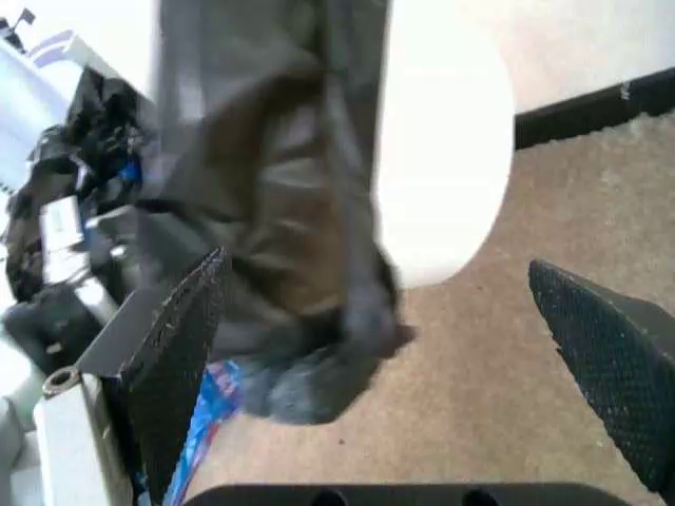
the depth at the surface at (636, 244) in mm? A rough figure will do. Spell it out.
Four hundred five millimetres
From where this photo was taken, how far away is the surface at (599, 240) in mm? A rough figure will do. Spell it out.
Four hundred thirty millimetres
Need to know the nearer one: the surface at (514, 77) or the surface at (642, 247).
The surface at (642, 247)
The surface at (210, 449) — depth in mm? A rough figure will do. Spell it out.
Seven hundred fifty-four millimetres
If I'm looking through this camera, how far away is the surface at (643, 155) in mm? A rough figure will do. Spell it out.
Four hundred thirty millimetres
